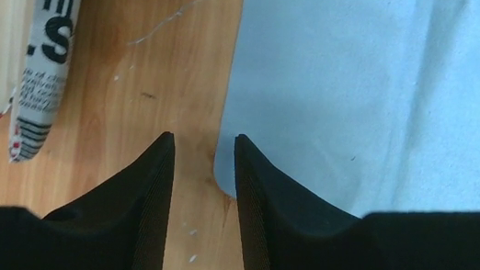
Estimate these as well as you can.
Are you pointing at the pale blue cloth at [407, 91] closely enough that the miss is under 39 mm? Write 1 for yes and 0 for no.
0
